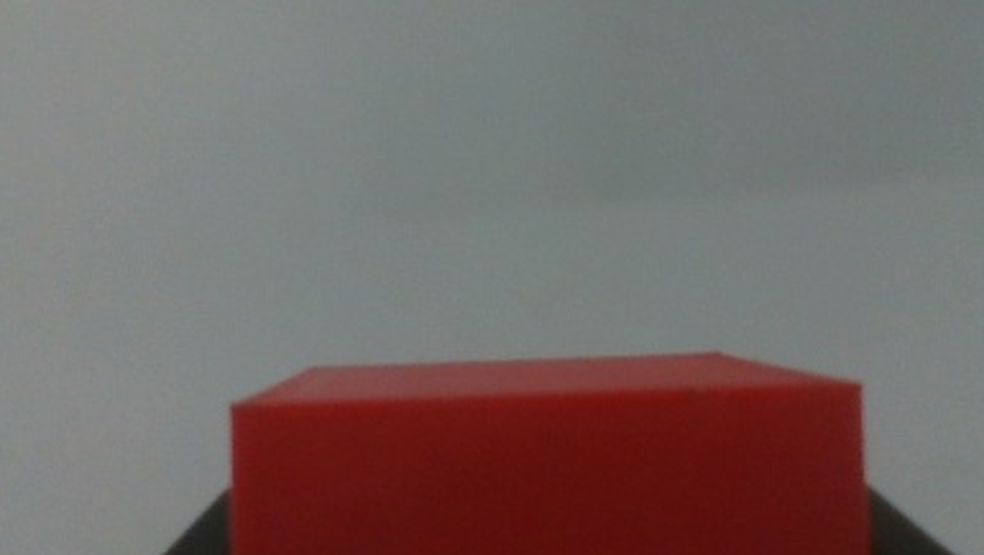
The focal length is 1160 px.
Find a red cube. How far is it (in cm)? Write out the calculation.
Pixel: (555, 538)
Edges: (233, 543), (867, 543)
Span in the image = 867 - 233 = 634 px
Actual span: about 5.4 cm
Distance from the camera = focal length * actual span / span in the image = 1160 * 5.4 / 634 = 9.9 cm
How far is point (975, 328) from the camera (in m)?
0.25
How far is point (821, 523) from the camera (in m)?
0.10
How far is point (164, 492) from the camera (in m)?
0.22
